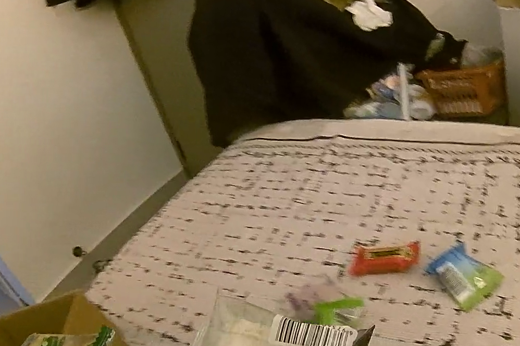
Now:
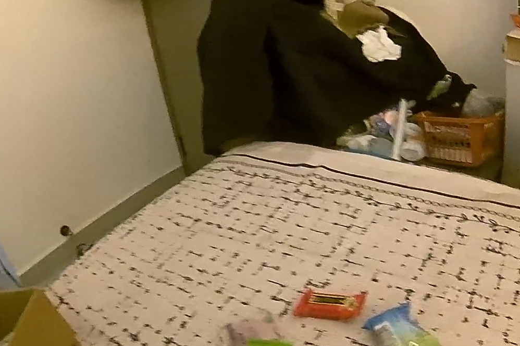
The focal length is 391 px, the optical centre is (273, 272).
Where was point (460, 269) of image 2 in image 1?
[499, 207]
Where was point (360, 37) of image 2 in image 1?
[349, 8]
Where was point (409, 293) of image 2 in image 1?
[458, 236]
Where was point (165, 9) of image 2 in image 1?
[142, 17]
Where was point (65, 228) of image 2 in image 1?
[77, 249]
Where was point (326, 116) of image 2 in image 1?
[332, 89]
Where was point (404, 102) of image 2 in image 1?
[402, 66]
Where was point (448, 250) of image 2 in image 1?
[483, 191]
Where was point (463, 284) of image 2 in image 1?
[506, 219]
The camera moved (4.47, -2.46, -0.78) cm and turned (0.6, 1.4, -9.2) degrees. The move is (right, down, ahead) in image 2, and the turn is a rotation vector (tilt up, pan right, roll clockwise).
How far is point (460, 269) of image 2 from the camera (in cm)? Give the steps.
Match in image 1: (499, 207)
Lens distortion: too large to triangulate
Depth ≈ 38.5 cm
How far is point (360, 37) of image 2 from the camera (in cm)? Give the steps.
Match in image 1: (349, 8)
Lens distortion: too large to triangulate
Depth ≈ 64.0 cm
